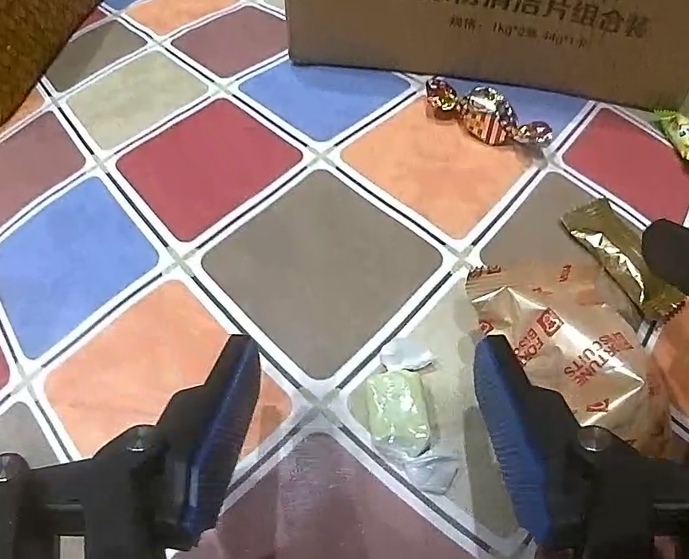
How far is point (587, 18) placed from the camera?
19.4 centimetres

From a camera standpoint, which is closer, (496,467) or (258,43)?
(496,467)

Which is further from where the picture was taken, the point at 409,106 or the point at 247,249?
the point at 409,106

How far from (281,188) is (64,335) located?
0.106 m

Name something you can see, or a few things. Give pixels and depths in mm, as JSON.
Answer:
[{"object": "biscuit packet", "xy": [572, 356], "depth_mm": 119}, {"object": "pale green sweet", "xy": [400, 408], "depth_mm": 140}]

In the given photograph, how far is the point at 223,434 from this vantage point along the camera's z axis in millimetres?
86

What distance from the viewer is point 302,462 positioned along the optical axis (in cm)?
14.0

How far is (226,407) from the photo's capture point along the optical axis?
0.090 meters

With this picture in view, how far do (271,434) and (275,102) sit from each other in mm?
161

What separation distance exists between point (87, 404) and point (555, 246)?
183mm

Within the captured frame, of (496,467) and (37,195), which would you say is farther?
(37,195)

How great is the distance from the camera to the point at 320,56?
240mm

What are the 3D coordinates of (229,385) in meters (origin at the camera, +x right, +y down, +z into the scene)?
(-0.023, 0.022, 0.095)

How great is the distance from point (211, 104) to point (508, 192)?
0.495 ft

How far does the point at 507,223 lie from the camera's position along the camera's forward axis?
18.9 centimetres

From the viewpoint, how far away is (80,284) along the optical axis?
173mm

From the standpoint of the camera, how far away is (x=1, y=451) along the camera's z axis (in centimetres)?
13.5

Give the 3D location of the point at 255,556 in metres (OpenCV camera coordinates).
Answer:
(-0.026, 0.081, 0.124)
